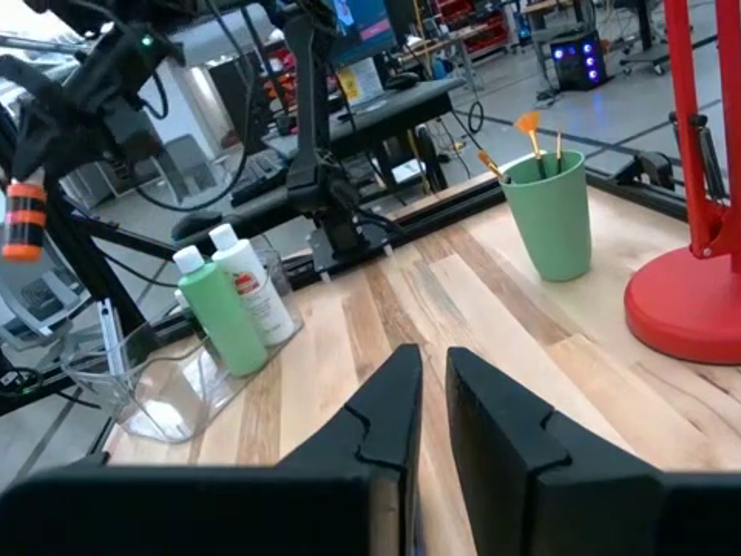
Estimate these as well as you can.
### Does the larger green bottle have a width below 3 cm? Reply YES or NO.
NO

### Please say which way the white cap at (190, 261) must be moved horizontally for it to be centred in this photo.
right

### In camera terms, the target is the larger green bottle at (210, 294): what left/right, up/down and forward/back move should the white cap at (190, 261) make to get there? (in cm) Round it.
right: 2; down: 4; forward: 0

